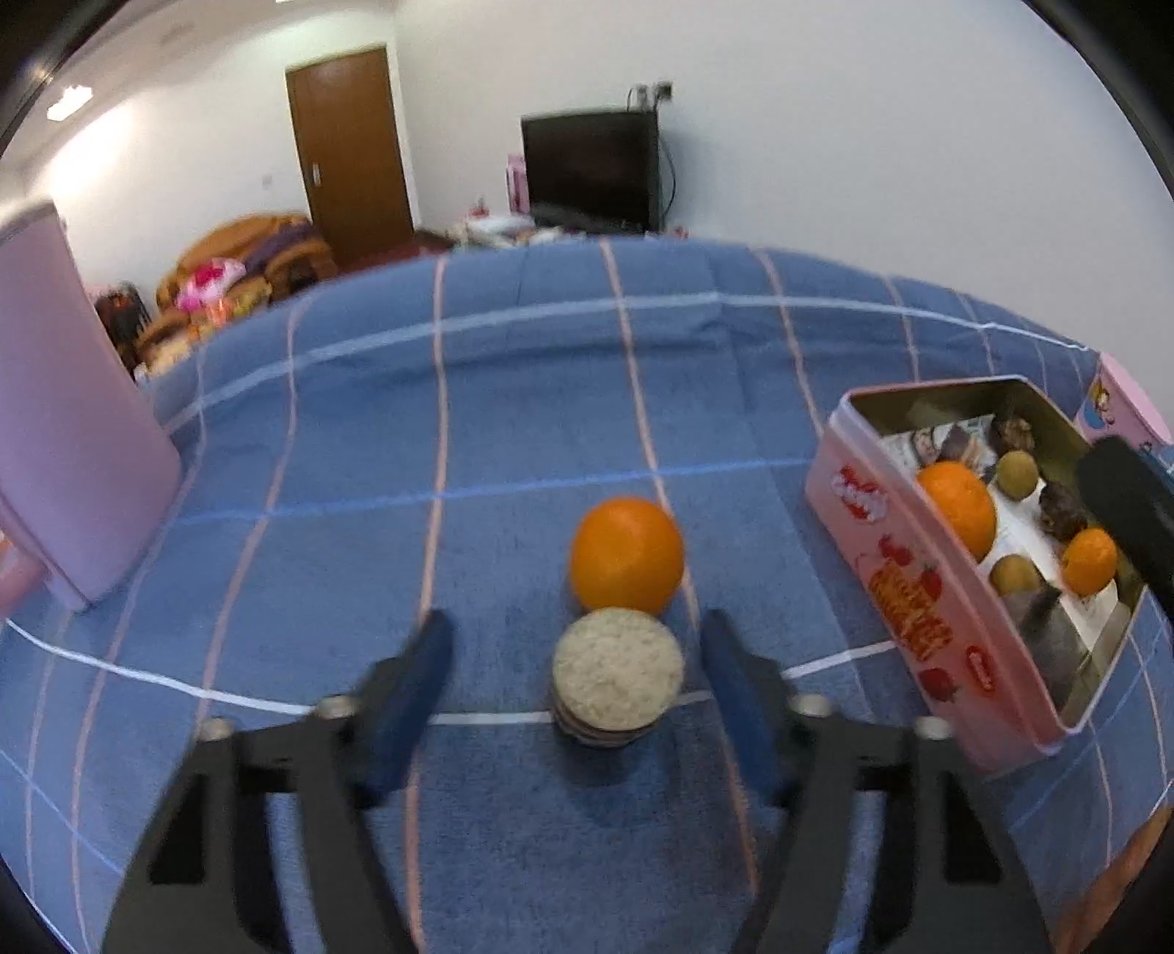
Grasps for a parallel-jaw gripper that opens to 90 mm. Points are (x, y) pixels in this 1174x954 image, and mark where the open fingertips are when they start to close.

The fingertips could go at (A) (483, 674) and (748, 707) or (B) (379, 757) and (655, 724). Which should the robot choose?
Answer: A

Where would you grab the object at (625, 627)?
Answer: [[522, 677], [709, 702]]

